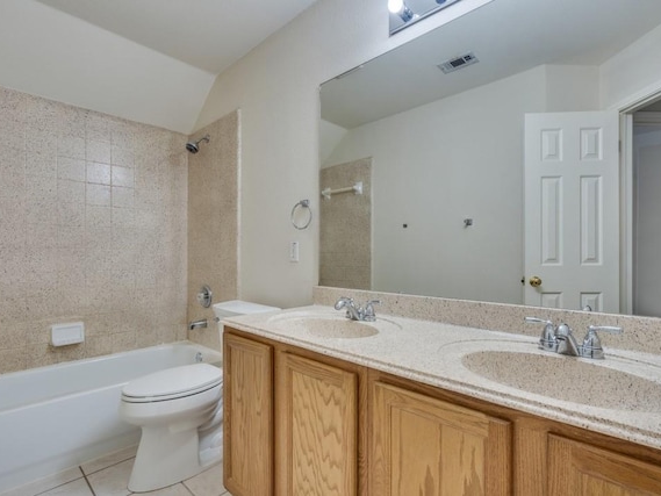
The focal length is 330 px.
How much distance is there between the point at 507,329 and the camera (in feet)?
3.64

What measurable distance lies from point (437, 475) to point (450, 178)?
3.39ft

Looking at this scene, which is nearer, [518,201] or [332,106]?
[518,201]

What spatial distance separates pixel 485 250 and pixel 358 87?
38.9 inches

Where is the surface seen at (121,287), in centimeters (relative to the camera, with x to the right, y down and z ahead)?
(-154, 29, 249)

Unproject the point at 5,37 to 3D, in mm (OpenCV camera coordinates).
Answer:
(-1758, -1139, 1847)

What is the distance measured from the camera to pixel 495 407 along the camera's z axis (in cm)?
67

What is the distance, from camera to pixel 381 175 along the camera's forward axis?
159 centimetres

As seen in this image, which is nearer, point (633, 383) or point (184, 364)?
point (633, 383)

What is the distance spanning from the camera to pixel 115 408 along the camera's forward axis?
196cm

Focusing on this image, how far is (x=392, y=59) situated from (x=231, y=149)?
4.25ft

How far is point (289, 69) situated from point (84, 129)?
153 cm

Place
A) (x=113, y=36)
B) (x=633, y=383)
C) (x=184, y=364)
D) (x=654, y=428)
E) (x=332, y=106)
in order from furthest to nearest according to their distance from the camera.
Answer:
(x=184, y=364) → (x=113, y=36) → (x=332, y=106) → (x=633, y=383) → (x=654, y=428)

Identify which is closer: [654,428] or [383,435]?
[654,428]

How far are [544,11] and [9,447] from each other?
9.47 ft

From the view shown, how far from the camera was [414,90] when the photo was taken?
1.45 meters

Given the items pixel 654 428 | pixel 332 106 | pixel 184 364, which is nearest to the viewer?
pixel 654 428

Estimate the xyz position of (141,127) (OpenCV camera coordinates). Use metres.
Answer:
(-1.45, -0.93, 2.59)

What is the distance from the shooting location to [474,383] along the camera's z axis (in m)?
0.69

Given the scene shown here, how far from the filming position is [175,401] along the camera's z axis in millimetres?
1569

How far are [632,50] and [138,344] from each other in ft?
10.2

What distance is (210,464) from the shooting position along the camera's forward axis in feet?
5.86

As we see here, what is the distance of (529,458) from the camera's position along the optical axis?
619 mm
